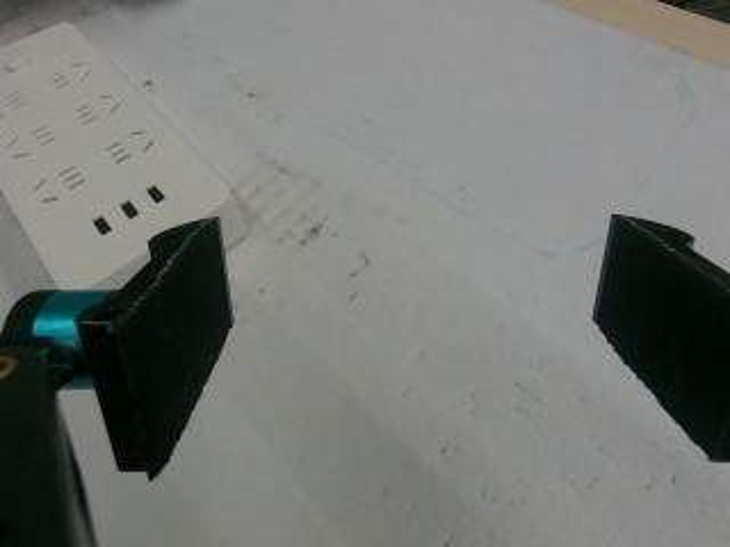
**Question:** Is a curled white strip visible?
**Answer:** No.

